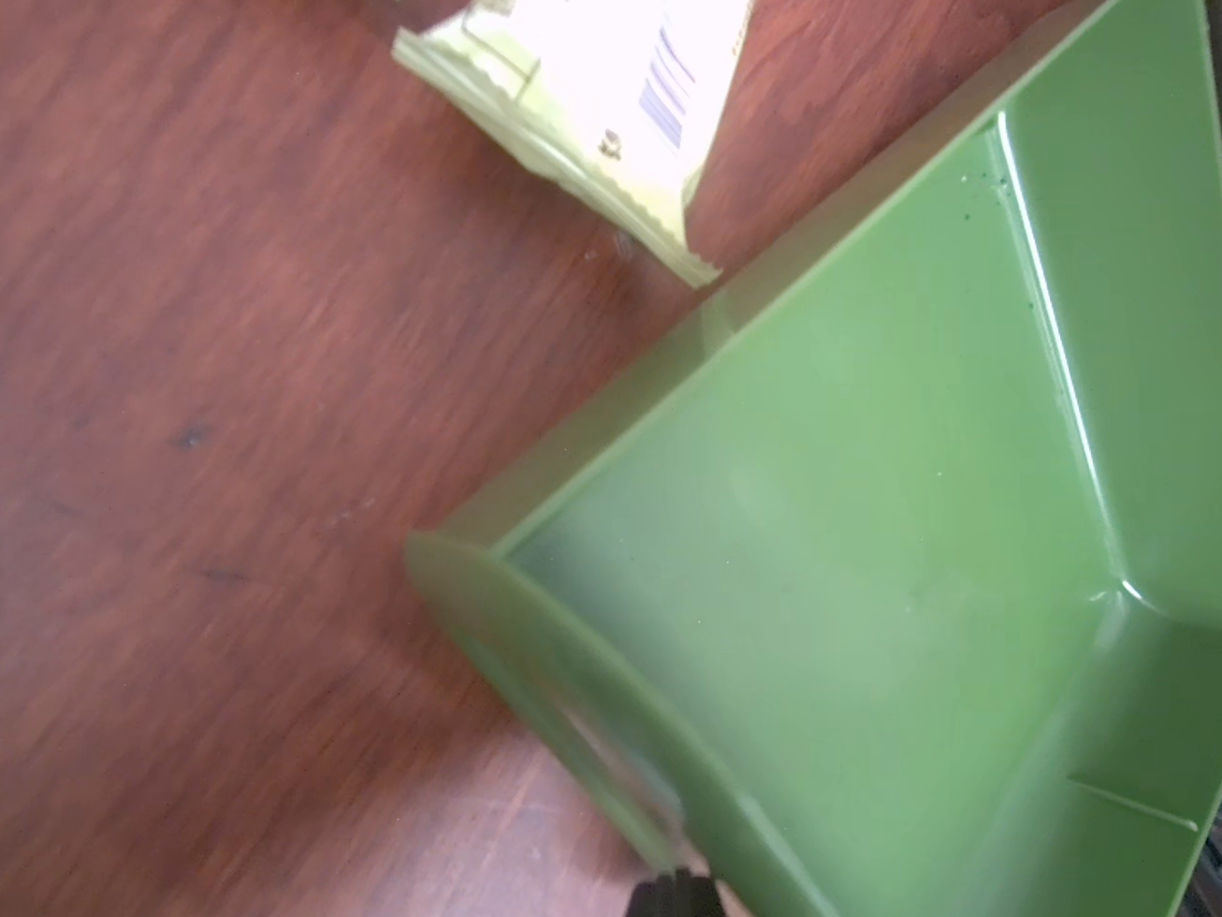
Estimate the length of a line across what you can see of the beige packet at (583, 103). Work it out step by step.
True size ≈ 4.7 cm
Edge pixels: (430, 82), (717, 123)
Size in pixels = √((717 − 430)² + (123 − 82)²) = 290 px
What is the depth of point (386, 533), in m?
0.100
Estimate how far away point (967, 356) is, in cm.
17.3
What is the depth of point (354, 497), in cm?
9.7
